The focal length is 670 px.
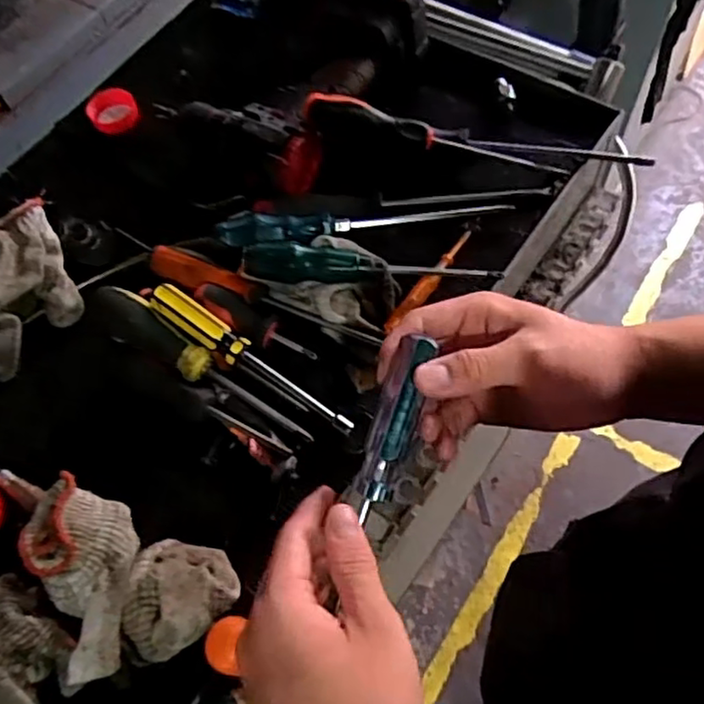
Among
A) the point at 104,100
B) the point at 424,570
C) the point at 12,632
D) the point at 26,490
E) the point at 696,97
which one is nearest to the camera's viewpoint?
the point at 12,632

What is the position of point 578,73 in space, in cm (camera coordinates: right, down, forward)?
(22.0, -27.1, 64.8)

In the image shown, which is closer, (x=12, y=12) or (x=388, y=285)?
(x=388, y=285)

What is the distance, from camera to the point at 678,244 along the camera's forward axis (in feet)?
5.600

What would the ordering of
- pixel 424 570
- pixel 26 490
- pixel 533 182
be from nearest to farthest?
pixel 26 490, pixel 533 182, pixel 424 570

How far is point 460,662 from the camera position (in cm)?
128.4

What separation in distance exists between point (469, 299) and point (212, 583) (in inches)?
9.25

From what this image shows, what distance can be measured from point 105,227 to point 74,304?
3.15 inches

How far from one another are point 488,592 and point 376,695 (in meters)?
1.171

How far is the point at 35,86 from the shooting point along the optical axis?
1.985 m

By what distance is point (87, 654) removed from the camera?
38.8 centimetres

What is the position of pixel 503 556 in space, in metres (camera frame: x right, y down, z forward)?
(0.312, 0.422, 1.373)

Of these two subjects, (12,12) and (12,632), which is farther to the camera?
(12,12)

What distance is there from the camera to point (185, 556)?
16.80 inches

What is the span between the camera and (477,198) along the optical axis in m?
0.560

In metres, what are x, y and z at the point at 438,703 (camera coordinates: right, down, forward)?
(0.163, 0.658, 1.246)

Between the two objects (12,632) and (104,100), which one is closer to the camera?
(12,632)

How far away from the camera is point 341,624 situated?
0.293m

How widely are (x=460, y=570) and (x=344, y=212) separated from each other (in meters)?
1.019

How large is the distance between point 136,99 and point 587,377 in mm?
529

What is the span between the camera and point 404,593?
4.339 ft

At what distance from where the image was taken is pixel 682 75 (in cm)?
193.6

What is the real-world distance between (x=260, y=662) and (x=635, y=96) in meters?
1.118
